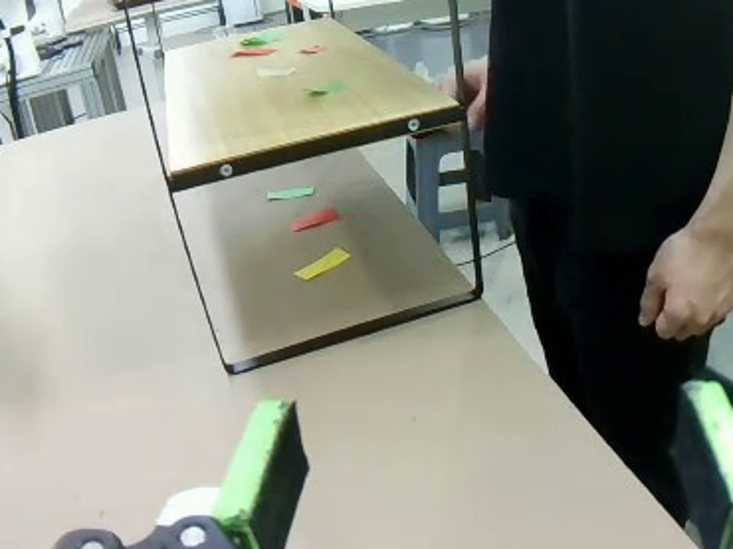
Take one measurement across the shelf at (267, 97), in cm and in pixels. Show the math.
Real span ≈ 20.5 cm
Edges: (166, 122), (405, 65)
Apparent span = √((405 - 166)² + (122 - 65)²) = 246 px
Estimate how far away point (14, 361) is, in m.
0.521
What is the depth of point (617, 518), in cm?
36.1
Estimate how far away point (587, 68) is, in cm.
58.1
